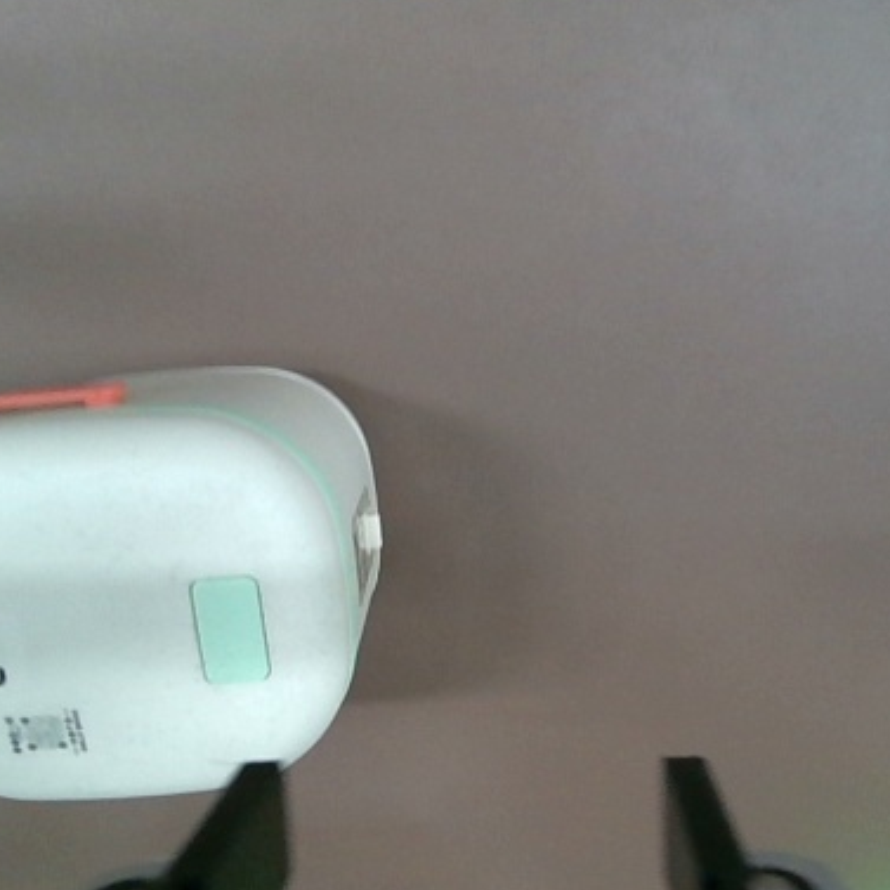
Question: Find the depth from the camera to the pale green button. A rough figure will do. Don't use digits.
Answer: thirty-five centimetres

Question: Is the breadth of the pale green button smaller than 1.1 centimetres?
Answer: no

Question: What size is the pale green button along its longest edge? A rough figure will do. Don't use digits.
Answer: four centimetres

